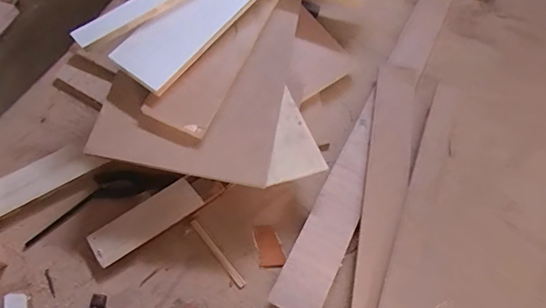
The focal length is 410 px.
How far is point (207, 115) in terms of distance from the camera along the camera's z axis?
694 mm

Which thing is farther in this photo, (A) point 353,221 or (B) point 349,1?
(B) point 349,1

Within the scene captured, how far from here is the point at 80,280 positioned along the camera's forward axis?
2.170ft

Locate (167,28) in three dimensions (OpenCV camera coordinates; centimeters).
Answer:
(-19.5, -23.0, 75.3)

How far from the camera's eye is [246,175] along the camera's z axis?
2.236 ft

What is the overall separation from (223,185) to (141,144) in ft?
0.515

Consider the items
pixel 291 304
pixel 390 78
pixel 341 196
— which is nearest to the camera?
pixel 291 304

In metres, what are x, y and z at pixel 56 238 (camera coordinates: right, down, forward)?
(-0.372, 0.145, 0.691)

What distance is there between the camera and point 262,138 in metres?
0.706

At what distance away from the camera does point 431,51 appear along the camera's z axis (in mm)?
845

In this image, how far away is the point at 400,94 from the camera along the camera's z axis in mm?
806

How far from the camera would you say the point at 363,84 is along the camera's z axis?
32.26 inches

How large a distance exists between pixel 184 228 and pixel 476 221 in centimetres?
49.7

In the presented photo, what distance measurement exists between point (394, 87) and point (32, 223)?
0.706m

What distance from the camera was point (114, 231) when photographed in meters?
0.686

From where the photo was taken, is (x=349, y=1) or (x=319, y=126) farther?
(x=349, y=1)

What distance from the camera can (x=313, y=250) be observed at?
0.685 metres

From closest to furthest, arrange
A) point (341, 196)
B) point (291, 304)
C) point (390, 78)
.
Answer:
1. point (291, 304)
2. point (341, 196)
3. point (390, 78)

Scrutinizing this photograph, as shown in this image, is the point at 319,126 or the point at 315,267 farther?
the point at 319,126

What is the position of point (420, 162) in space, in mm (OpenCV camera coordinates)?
(261, 14, 751)

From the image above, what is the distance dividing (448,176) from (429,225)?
102mm

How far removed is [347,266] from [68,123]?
22.87 inches

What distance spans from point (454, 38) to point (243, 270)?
0.608m
